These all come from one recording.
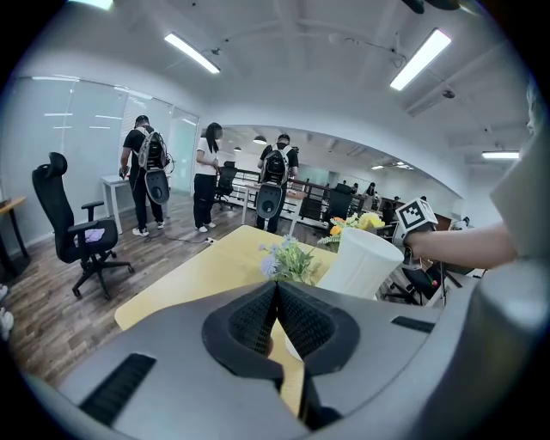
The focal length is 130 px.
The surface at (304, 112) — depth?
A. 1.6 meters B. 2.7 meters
B.
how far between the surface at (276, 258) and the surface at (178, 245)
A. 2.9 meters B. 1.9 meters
B.
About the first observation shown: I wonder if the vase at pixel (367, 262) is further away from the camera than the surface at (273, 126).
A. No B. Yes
A.
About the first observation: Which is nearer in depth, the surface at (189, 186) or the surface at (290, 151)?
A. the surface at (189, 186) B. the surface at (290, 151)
B.
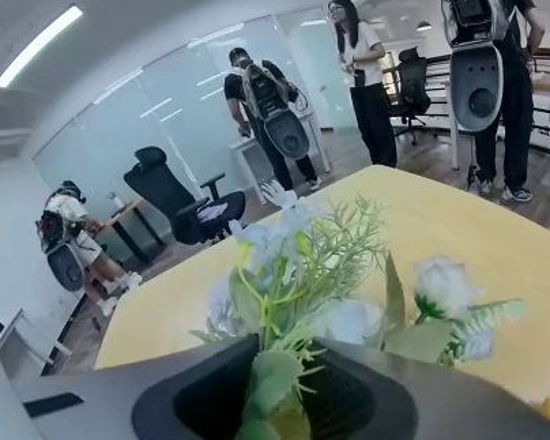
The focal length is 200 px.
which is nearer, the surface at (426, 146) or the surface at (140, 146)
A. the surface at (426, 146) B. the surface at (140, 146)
A.
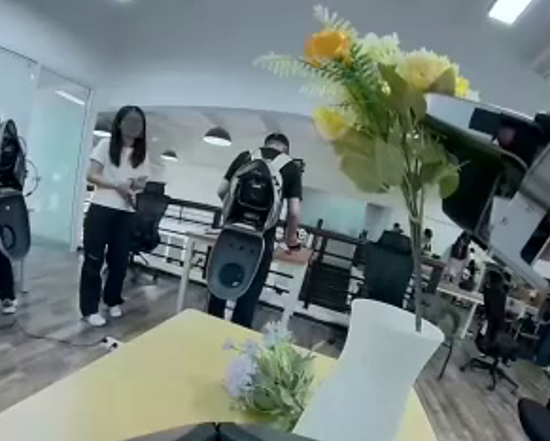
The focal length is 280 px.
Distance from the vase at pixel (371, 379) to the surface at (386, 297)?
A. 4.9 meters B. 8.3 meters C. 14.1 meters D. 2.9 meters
D.
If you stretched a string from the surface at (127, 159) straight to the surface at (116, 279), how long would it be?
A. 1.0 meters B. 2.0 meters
A.
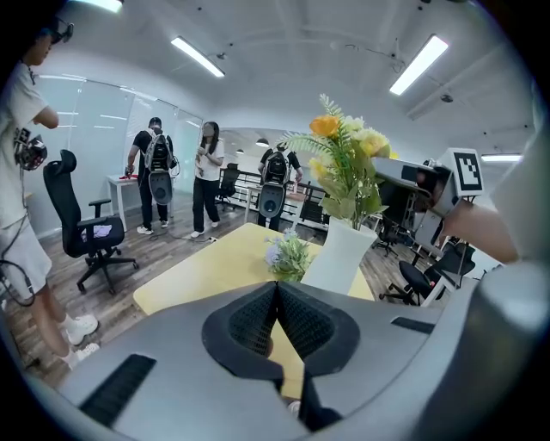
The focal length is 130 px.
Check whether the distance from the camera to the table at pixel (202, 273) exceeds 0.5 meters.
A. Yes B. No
B.
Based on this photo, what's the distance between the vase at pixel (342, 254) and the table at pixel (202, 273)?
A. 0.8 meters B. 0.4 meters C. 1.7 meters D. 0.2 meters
B.
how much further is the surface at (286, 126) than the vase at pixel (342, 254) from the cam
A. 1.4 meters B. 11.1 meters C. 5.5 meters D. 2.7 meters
D.
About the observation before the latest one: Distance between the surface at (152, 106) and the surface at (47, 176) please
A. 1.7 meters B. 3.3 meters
A.
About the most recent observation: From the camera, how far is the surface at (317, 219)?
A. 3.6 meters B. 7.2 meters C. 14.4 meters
A.
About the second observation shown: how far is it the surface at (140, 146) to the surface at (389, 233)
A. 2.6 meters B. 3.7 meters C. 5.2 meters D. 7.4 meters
B.
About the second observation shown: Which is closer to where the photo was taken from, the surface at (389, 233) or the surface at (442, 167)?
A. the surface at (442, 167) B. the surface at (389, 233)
B.
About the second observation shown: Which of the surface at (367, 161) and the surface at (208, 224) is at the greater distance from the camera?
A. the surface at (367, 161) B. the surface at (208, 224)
A.
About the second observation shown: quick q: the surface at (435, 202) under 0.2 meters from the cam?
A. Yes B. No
B.
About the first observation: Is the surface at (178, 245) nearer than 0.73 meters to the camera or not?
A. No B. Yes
A.
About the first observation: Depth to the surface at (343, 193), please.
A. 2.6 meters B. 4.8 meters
A.
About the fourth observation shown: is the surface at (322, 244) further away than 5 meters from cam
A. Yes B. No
B.
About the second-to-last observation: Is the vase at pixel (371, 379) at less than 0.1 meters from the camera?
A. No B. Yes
A.
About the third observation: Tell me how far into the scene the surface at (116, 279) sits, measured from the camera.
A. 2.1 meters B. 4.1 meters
A.
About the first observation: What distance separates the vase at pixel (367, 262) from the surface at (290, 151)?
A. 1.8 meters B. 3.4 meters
A.
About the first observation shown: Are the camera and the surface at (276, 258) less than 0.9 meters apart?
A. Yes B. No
A.
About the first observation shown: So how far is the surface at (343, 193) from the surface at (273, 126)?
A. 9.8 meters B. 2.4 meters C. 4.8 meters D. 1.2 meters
B.
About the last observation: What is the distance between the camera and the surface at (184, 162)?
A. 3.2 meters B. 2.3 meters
A.
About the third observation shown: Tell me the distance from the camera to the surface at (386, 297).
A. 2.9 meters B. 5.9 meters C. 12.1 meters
A.
